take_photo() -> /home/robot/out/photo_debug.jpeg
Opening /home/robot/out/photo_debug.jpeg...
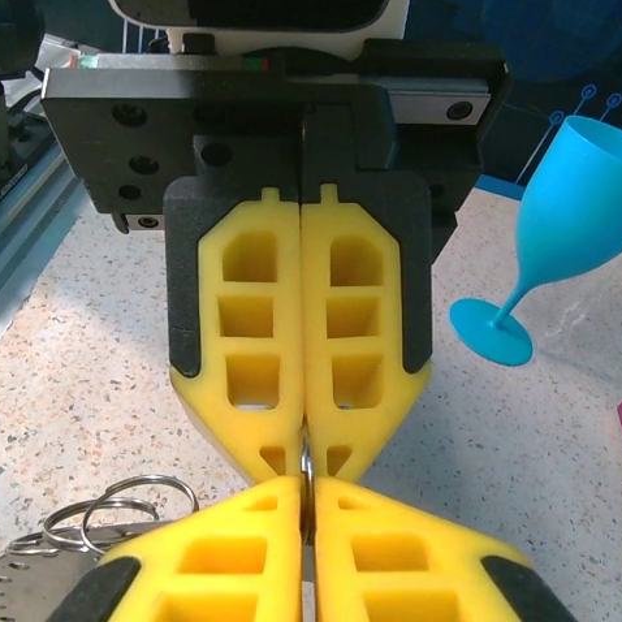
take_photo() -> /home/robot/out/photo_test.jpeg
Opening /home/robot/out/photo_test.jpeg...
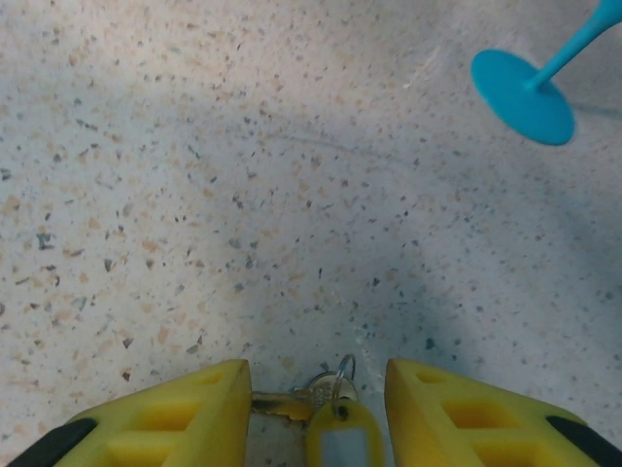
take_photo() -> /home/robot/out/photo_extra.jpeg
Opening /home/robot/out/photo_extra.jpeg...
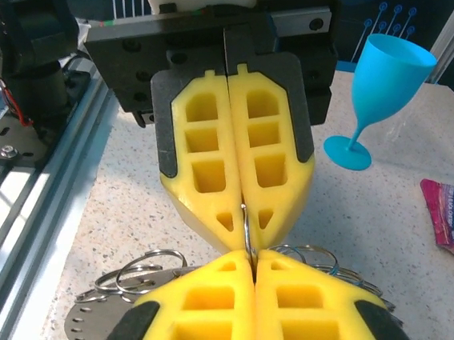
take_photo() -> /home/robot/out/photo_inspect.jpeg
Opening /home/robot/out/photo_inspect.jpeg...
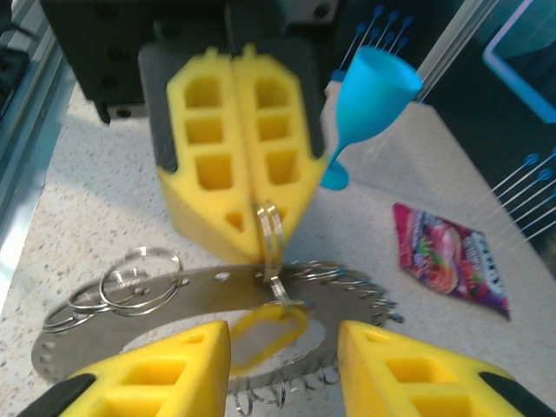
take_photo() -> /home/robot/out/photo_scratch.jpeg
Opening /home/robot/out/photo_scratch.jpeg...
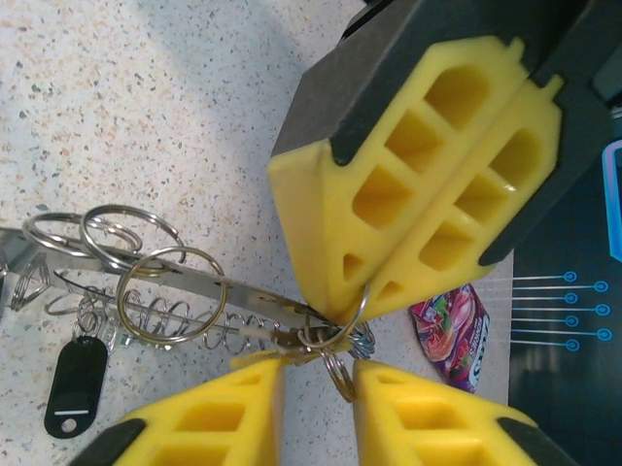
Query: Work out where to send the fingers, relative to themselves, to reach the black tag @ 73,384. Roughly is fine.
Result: Left by 0.12 m; down by 0.07 m; forward by 0.06 m
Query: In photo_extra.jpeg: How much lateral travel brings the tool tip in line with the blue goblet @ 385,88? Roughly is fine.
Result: Right by 0.15 m
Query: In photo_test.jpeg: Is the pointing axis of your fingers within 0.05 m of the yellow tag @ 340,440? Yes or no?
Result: Yes
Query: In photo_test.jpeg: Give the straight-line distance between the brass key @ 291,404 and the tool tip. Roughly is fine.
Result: 0.02 m
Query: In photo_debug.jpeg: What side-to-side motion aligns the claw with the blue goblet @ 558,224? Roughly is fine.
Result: Right by 0.16 m
